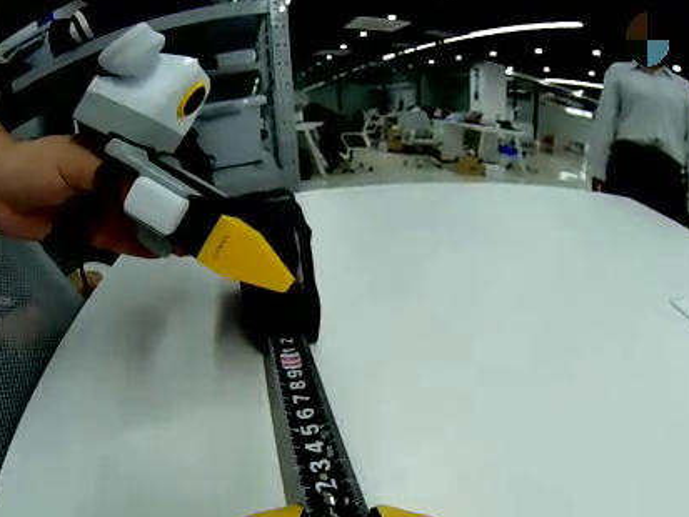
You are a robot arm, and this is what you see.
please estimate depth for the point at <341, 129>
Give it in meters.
4.645 meters
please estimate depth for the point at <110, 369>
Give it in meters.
0.193 meters
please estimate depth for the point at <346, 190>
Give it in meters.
0.563 meters
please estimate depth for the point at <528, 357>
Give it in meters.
0.184 meters
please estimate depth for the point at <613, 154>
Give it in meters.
1.007 meters
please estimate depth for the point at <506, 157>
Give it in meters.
4.259 meters
